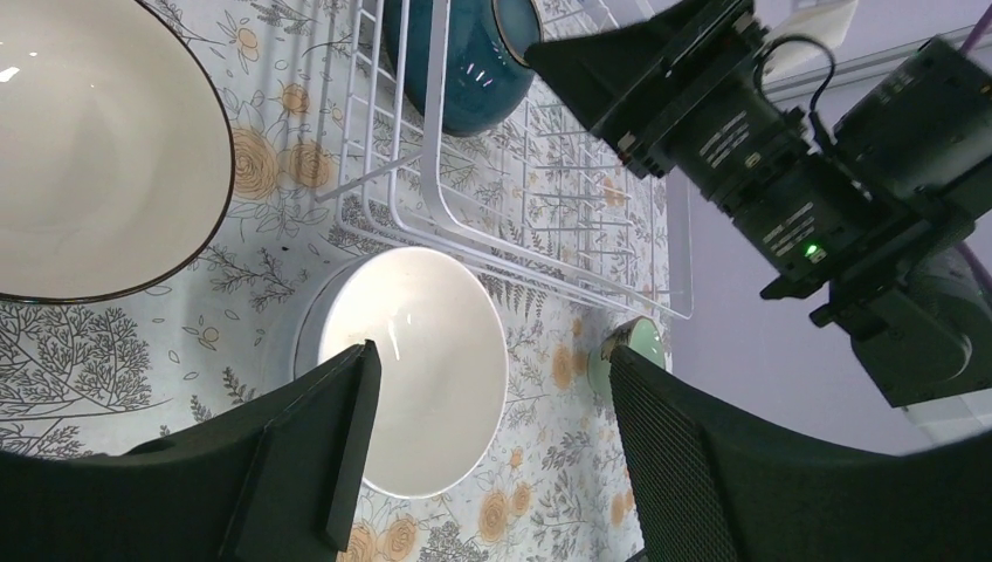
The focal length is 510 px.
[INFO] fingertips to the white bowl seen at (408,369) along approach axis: 7 centimeters.
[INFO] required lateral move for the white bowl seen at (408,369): Left.
